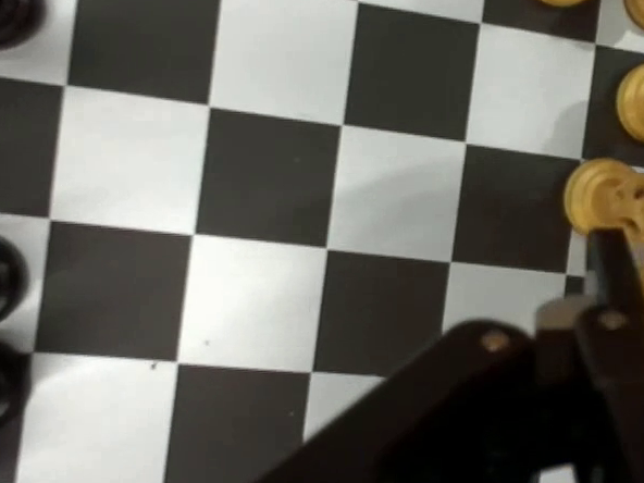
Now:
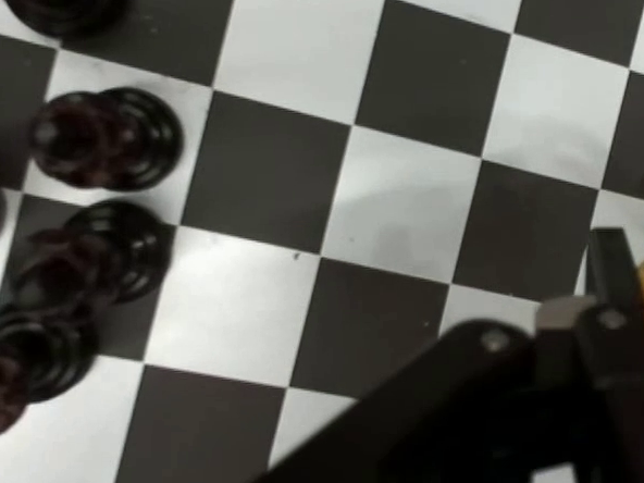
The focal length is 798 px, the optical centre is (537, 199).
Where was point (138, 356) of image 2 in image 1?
[10, 480]
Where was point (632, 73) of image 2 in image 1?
[469, 146]
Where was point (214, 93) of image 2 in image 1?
[52, 223]
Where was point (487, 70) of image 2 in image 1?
[323, 163]
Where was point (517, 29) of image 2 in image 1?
[347, 121]
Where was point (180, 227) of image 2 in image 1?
[34, 355]
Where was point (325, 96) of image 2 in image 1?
[162, 210]
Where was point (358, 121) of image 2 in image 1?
[199, 230]
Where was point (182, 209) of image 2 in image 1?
[34, 337]
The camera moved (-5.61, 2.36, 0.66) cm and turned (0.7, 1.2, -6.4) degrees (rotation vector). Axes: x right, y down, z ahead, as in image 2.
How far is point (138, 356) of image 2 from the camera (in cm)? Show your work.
Same point in image 1: (10, 480)
Lens distortion: small
Corrected for the turn = (10, 480) rotated by (-0.7, -1.2, 6.4) degrees = (-46, 433)
Disparity in x = -46 - 138 = -184 px
Pixels from centre = -46 - 537 = -583 px
Depth = (focal length * move right - pixels from centre * move ahead) / disparity = (798 * (-5.61) - (-583) * 0.66) / (-184) = (-4476.78 - (-384.78)) / (-184) = -4092 / (-184) = 22.2 cm
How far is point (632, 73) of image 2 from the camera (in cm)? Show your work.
Same point in image 1: (469, 146)
Lens distortion: small
Corrected for the turn = (469, 146) rotated by (-0.7, -1.2, 6.4) degrees = (458, 147)
Disparity in x = 458 - 632 = -174 px
Pixels from centre = 458 - 537 = -79 px
Depth = (focal length * move right - pixels from centre * move ahead) / disparity = (798 * (-5.61) - (-79) * 0.66) / (-174) = (-4476.78 - (-52.14)) / (-174) = -4424.64 / (-174) = 25.4 cm
